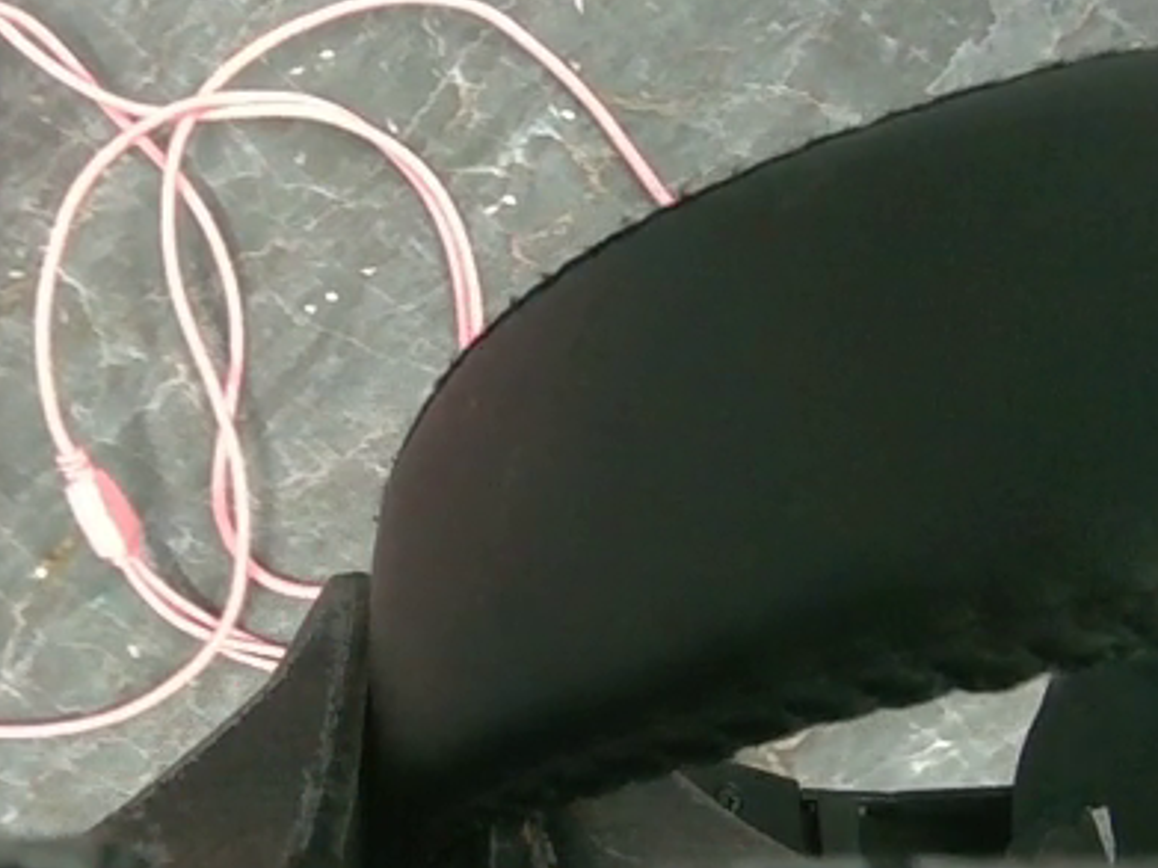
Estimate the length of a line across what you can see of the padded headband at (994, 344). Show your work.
True span ≈ 3.1 cm
Edge pixels: (918, 112), (1097, 658)
Span in the image = sqrt((1097 - 918)^2 + (658 - 112)^2) = 575 px
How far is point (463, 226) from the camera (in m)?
0.386
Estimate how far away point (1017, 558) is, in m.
0.061
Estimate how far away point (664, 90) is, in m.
0.383
